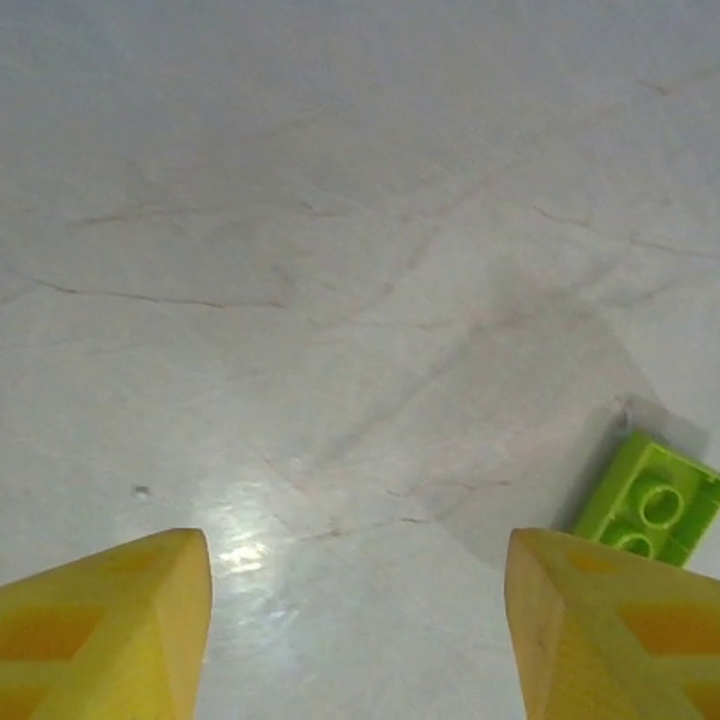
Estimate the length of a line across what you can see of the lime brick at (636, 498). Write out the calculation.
Real size ≈ 3.4 cm
Edges: (599, 478), (703, 533)
Apparent size = √((703 − 599)² + (533 − 478)²) = 118 px
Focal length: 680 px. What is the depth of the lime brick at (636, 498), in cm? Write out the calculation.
Depth = focal length × real size / apparent size = 680 × 3.4 / 118 = 19.6 cm
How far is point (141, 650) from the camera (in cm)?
6.6
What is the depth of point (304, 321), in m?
0.175
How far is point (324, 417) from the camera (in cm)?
18.1
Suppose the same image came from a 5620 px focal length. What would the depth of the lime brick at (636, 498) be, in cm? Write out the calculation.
Depth = focal length × real size / apparent size = 5620 × 3.4 / 118 = 161.9 cm
